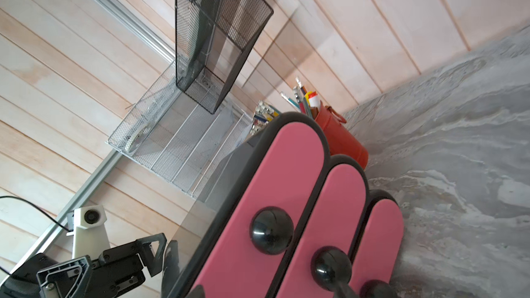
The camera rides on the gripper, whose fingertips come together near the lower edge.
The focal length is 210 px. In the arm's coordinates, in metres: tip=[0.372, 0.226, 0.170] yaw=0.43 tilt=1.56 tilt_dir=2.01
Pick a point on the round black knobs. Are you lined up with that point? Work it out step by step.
Round black knobs: at (331, 268)
Spot straight below the gripper: below the picture
Gap right in the picture ≈ -0.001 m
Gap up in the picture ≈ 0.047 m
Picture right, in the arm's axes = (cos(yaw), sin(yaw)) = (cos(0.43), sin(0.43)) = (0.909, 0.417)
Picture up, in the arm's axes = (-sin(yaw), cos(yaw)) = (-0.417, 0.909)
Move = gap right × picture right + gap up × picture up = -0.001 × (0.909, 0.417) + 0.047 × (-0.417, 0.909) = (-0.021, 0.042) m
Goal = tip + move = (0.372, 0.226) + (-0.021, 0.042) = (0.351, 0.268) m
Distance to move = √((-0.021)² + 0.042²) = 0.047 m
Lined up (within 0.02 m)? 0.047 ≥ 0.02, so no
